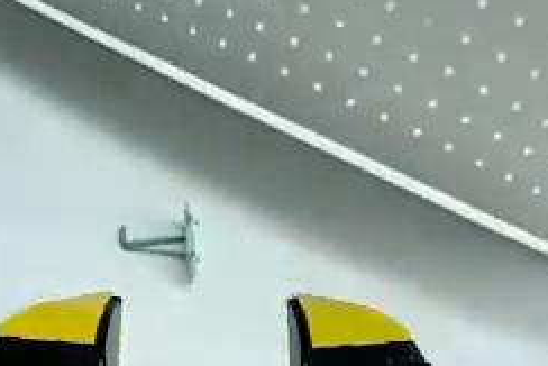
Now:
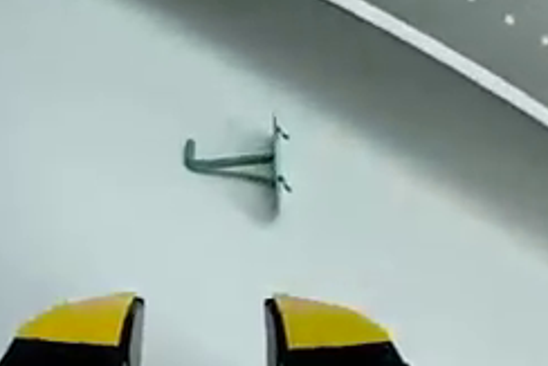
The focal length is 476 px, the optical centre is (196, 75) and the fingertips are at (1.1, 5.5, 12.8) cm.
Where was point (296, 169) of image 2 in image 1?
[205, 246]
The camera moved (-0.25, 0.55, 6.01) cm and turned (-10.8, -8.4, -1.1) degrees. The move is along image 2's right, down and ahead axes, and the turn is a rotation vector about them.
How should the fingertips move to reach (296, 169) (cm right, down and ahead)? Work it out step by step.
Match in image 1: (205, 246)
Lens distortion: too large to triangulate
Estimated depth ≈ 20.9 cm
Right of the camera = (x - centre x) · depth / focal length = (296 - 196) · 20.9 / 476 = 4.4 cm
Down from the camera = (y - centre y) · depth / focal length = (169 - 75) · 20.9 / 476 = 4.1 cm
From the fingertips = (right, down, depth) - fingertips = (4.4, 4.1, 20.9) - (1.1, 5.5, 12.8) = (3.3, -1.4, 8.1) cm
Between the fingers? no
